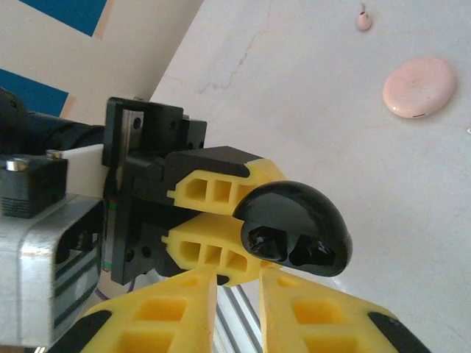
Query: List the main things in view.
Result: Yellow gripper fingers, a glossy black object, a pink disc, a small pink item
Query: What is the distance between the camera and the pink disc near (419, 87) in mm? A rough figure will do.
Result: 223
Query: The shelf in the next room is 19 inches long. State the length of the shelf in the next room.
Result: 19 inches
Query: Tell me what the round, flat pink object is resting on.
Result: It is resting on a white surface.
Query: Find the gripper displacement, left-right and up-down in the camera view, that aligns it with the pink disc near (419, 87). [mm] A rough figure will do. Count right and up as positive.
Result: [142, 34]
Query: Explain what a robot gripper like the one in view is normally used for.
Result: It is normally used for grasping and moving objects.
